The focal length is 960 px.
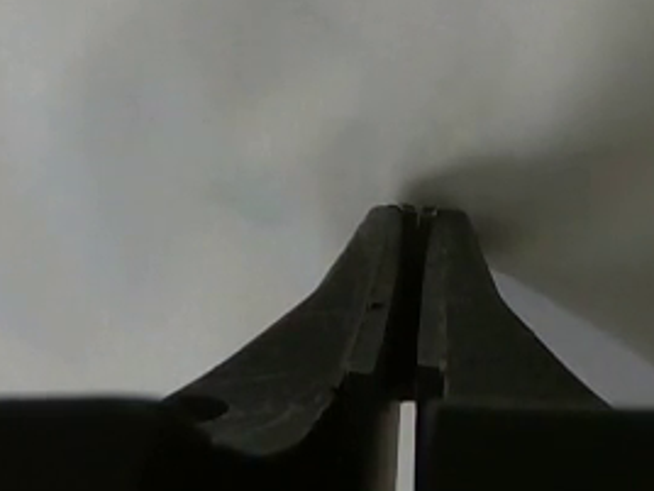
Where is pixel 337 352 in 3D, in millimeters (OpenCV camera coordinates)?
(1, 10, 93)

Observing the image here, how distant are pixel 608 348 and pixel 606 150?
3.3cm

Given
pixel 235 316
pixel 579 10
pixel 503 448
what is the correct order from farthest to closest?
pixel 235 316
pixel 579 10
pixel 503 448

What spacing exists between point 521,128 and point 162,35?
59 millimetres

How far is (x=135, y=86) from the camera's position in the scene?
0.159 meters

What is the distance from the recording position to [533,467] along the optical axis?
0.033m

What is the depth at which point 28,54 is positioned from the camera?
0.165m

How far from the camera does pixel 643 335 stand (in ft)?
0.445

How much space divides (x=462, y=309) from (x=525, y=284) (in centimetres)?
4.2

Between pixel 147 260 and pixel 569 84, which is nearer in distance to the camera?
pixel 569 84

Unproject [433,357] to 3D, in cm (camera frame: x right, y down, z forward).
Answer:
(1.0, 1.0, 9.0)

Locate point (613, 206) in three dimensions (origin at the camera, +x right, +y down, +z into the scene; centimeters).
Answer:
(3.9, -0.5, 12.7)

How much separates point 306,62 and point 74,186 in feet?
0.194

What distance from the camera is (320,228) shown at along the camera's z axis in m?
0.157

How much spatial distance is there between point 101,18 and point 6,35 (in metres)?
0.020

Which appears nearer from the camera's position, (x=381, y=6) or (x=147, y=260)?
(x=381, y=6)

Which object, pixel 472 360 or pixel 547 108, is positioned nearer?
pixel 472 360

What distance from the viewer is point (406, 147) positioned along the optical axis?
0.140 m

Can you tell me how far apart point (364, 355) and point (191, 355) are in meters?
0.102

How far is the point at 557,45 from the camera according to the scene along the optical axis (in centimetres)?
11.8

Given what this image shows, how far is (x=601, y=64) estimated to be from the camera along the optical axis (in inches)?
4.59

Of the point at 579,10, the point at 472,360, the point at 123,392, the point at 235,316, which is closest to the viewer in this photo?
the point at 472,360

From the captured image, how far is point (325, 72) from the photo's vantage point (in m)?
0.139
